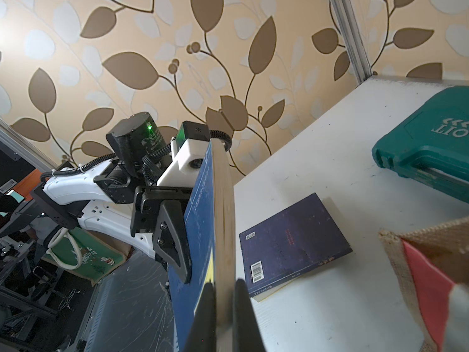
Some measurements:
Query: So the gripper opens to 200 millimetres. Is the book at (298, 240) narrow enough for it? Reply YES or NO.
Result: YES.
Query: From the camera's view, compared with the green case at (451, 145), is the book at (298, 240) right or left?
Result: Left.
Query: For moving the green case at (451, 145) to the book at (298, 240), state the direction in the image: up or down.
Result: Down.
